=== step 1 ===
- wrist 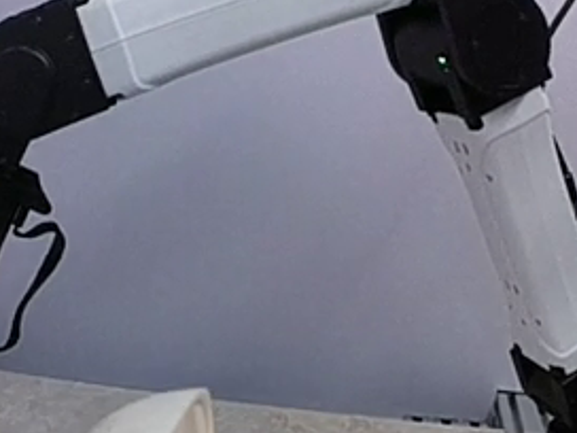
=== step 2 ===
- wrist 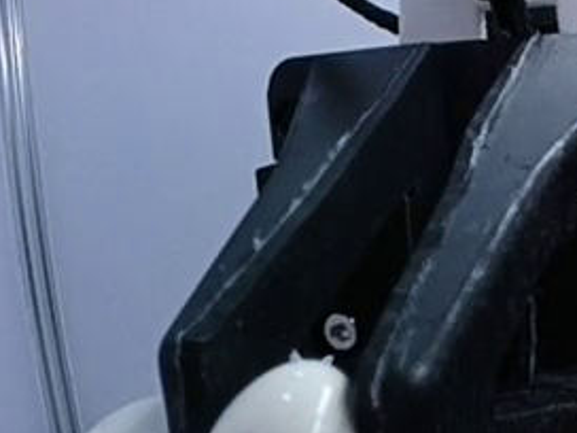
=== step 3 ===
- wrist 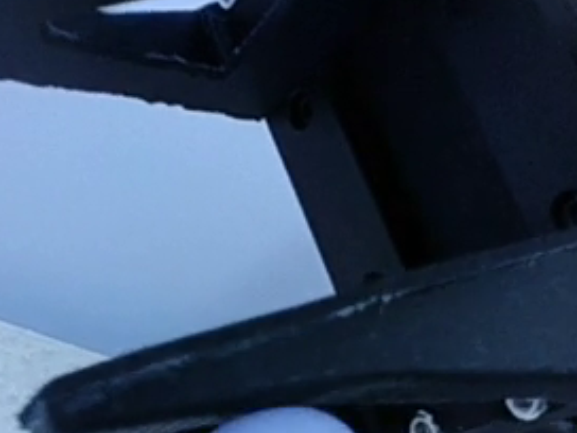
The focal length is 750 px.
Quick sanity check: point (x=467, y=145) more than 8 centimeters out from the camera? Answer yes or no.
Yes
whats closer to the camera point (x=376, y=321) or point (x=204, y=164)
Point (x=376, y=321)
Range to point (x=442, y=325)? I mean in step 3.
8 centimeters
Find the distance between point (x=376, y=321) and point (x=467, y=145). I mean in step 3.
5 centimeters
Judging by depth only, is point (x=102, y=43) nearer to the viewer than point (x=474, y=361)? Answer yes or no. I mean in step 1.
Yes
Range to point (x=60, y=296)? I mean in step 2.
95 centimeters
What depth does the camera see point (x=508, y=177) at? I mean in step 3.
11 centimeters
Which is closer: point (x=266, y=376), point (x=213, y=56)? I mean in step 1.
Point (x=213, y=56)
